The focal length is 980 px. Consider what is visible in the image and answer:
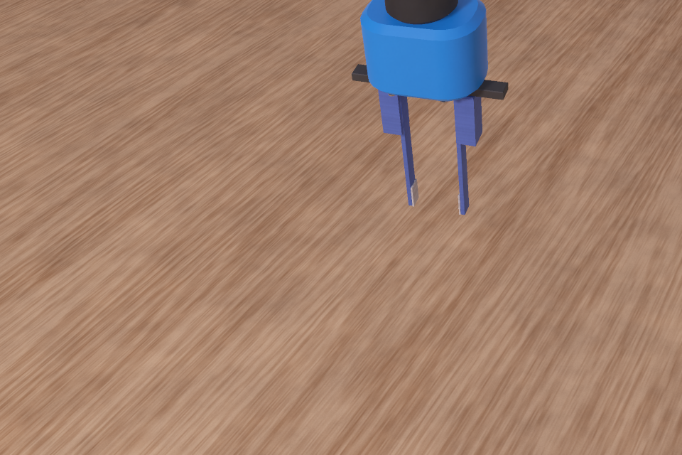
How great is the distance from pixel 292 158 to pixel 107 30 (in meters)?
0.543

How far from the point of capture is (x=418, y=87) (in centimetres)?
59.3

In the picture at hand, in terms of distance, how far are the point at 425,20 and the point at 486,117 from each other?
0.617 meters

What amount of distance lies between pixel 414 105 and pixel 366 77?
1.925ft

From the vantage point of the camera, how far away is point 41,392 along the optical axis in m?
0.797

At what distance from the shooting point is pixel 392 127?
649mm

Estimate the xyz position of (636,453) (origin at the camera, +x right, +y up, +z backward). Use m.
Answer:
(0.212, -0.162, -0.701)

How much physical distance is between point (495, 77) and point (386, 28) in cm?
71.7

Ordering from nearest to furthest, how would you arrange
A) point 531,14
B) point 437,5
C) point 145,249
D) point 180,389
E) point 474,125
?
1. point 437,5
2. point 474,125
3. point 180,389
4. point 145,249
5. point 531,14

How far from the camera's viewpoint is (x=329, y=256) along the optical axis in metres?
0.940

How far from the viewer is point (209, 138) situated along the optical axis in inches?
46.04

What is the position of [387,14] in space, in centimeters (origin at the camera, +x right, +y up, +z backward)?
(2.8, 12.7, -58.3)

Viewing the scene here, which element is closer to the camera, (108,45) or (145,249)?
(145,249)

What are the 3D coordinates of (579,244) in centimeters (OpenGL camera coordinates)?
(22.7, -1.7, -92.9)

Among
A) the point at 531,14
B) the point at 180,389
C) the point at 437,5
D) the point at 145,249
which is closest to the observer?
the point at 437,5

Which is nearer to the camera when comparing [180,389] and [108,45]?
[180,389]

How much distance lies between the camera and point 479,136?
0.636 m

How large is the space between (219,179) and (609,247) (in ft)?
1.394

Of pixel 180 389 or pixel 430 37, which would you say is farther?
pixel 180 389

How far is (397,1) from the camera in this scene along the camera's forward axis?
0.563 meters

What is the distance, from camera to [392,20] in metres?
0.577

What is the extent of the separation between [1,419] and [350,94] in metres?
0.639

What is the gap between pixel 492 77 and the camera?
126.6cm
